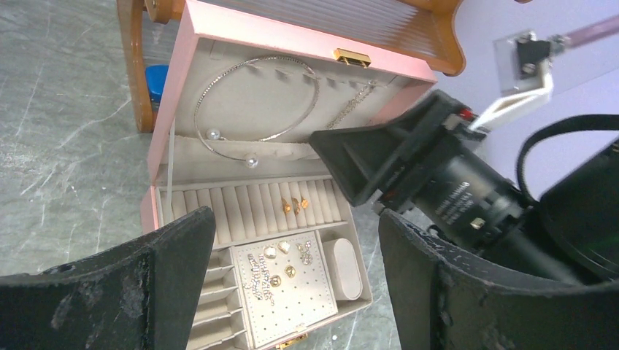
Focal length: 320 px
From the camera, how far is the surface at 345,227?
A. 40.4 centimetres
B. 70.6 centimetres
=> A
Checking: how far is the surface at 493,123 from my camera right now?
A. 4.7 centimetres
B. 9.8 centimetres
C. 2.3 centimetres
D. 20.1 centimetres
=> D
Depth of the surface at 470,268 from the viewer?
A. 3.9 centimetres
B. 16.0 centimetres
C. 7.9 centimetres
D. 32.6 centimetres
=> C
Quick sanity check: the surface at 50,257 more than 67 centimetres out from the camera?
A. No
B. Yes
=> A
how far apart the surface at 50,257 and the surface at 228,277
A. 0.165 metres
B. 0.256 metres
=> A
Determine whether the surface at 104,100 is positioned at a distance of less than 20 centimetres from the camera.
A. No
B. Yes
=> A
